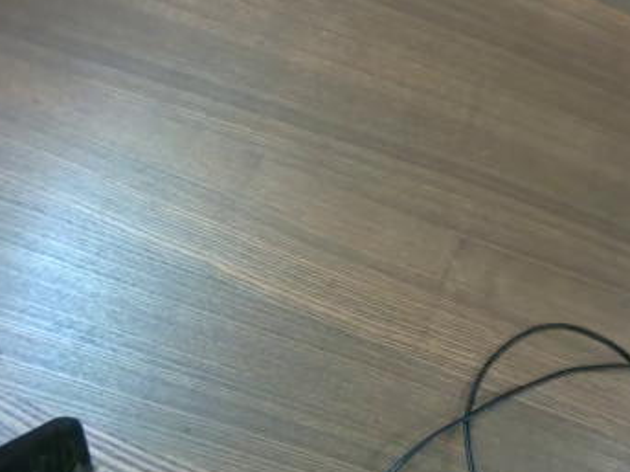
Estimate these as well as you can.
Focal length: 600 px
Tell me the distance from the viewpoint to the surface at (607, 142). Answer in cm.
roughly 49.3 centimeters
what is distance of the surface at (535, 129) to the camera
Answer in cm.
roughly 49.3 centimeters
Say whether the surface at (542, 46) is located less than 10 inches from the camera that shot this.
no
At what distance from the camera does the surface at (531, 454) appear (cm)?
roughly 40.4 centimeters
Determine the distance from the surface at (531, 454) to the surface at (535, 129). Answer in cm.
roughly 26.4 centimeters
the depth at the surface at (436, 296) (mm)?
roughly 439 millimeters
